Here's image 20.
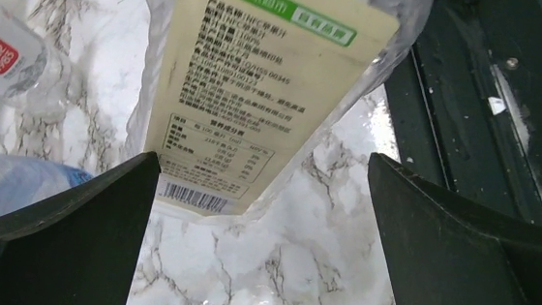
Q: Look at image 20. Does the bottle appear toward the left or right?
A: left
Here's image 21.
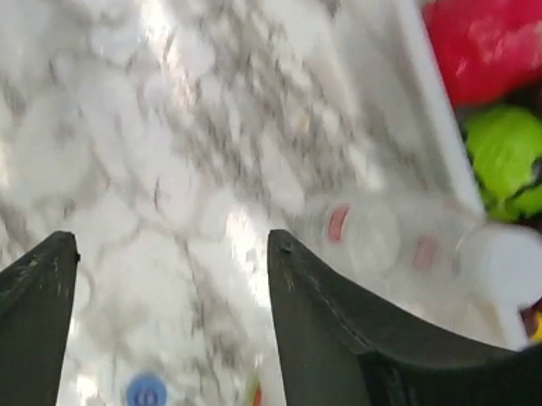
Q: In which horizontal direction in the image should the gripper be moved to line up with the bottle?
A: right
